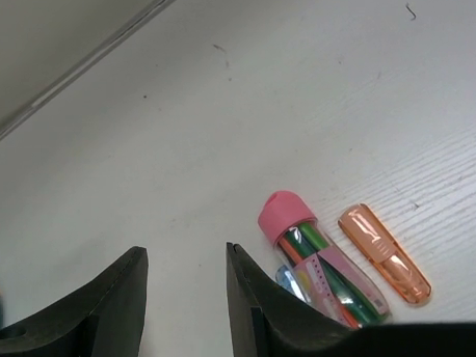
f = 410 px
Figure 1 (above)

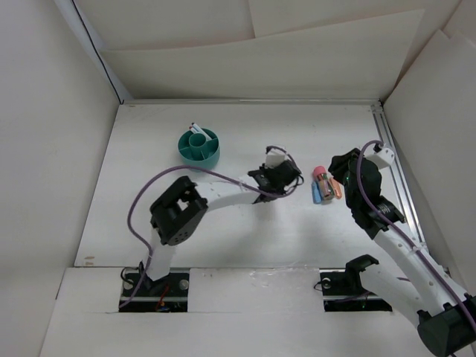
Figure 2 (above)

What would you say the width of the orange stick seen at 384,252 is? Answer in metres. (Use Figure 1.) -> 0.023 meters.
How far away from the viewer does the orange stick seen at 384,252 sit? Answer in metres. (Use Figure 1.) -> 0.302 meters.
